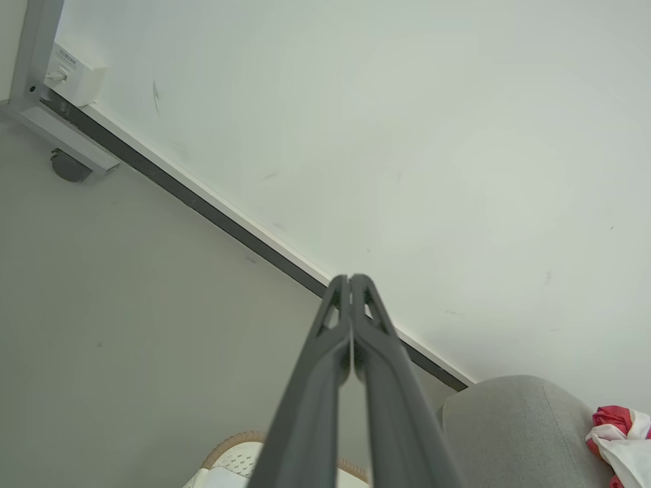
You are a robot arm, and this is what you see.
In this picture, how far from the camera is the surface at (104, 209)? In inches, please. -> 24.8 in.
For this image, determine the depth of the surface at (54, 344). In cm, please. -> 44.7 cm.
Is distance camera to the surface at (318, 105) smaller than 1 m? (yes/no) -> Yes.
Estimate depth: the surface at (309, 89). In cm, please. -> 60.7 cm.
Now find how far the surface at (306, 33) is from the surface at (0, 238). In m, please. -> 0.568 m.
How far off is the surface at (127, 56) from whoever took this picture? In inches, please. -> 24.7 in.
